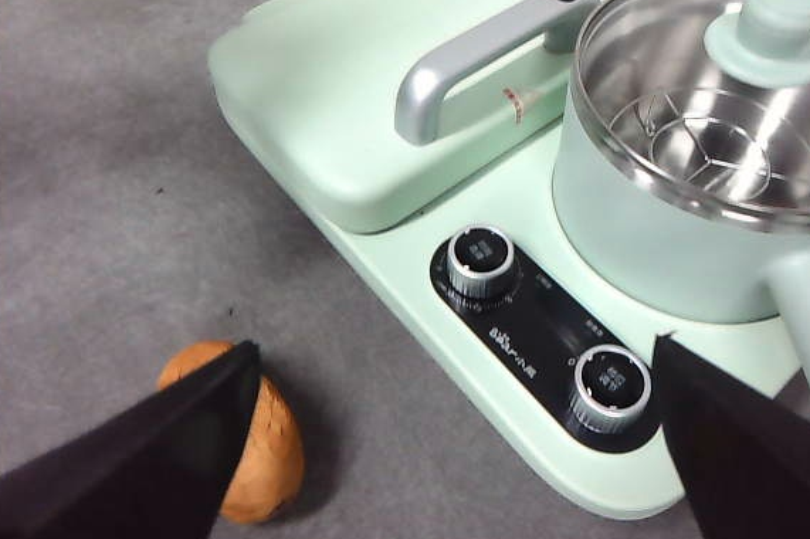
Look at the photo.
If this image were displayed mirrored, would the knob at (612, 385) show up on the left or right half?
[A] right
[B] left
[B] left
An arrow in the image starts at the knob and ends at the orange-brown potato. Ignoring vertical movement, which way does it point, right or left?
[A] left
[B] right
[A] left
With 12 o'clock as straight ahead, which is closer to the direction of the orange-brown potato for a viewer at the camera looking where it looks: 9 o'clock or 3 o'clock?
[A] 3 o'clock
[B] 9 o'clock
[B] 9 o'clock
